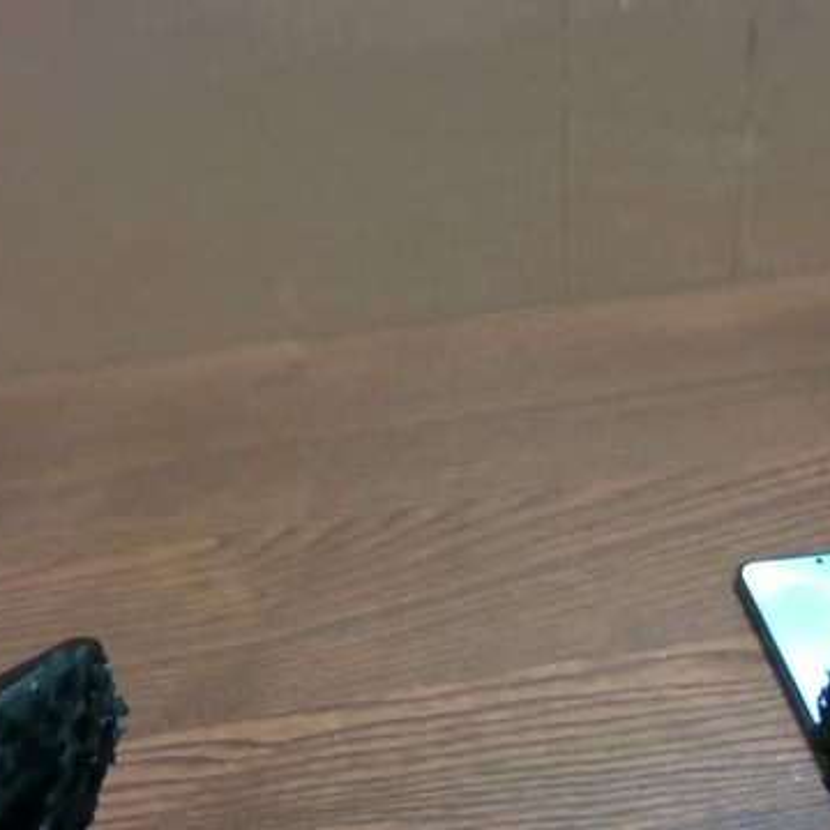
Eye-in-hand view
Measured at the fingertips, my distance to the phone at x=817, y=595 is 264 mm.
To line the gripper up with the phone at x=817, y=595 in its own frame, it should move 141 mm right and 134 mm down.
